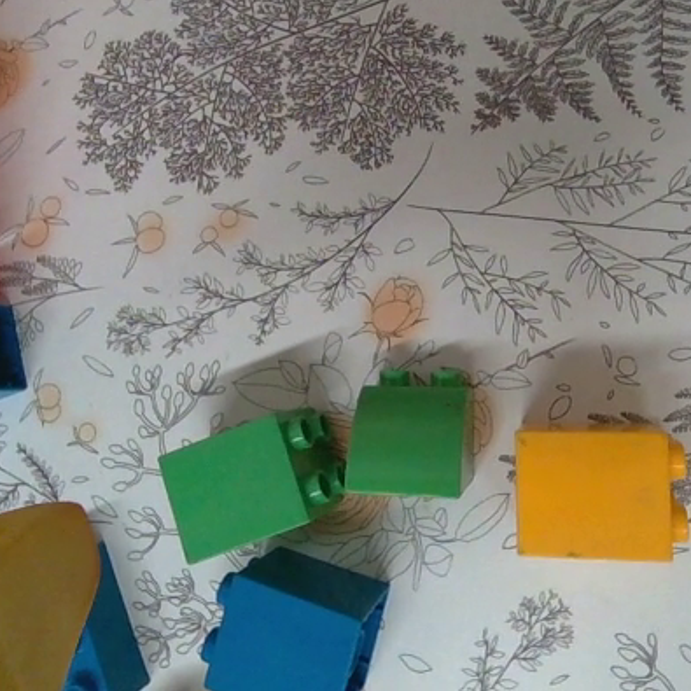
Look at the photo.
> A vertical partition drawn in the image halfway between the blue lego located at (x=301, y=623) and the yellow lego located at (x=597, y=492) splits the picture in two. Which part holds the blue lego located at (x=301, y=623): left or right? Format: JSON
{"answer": "left"}
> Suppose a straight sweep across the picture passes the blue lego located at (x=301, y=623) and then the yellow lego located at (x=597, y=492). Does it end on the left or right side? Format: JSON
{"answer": "right"}
